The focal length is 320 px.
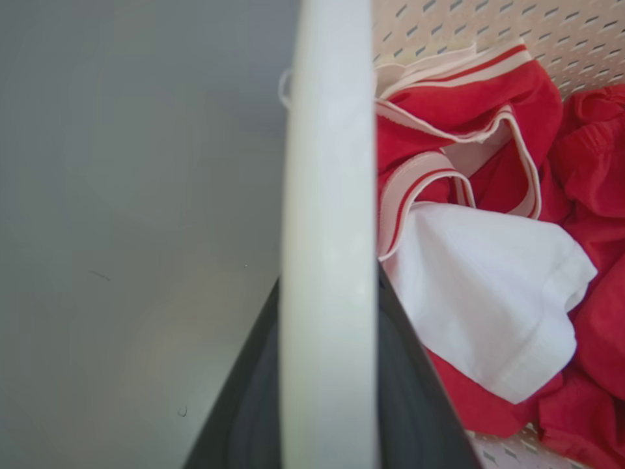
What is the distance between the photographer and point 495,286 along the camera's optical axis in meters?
0.122

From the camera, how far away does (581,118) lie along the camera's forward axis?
0.166m

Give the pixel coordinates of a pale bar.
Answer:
[329,195]

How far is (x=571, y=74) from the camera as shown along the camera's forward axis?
157mm

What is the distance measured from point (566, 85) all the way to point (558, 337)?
0.140 m

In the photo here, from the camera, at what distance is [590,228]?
0.482 feet

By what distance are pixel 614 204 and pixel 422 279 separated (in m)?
0.101

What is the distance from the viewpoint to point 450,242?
126 mm

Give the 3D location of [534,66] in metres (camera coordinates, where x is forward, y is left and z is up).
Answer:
(0.125, -0.093, 0.070)

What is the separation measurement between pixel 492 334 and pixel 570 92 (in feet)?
0.497

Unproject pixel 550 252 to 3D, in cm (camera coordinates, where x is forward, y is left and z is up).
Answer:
(13.1, -10.2, -0.8)

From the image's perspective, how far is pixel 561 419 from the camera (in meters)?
0.136

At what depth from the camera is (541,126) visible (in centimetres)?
14.1

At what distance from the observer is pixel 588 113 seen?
16.4 centimetres

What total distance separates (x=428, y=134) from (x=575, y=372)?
0.133 metres
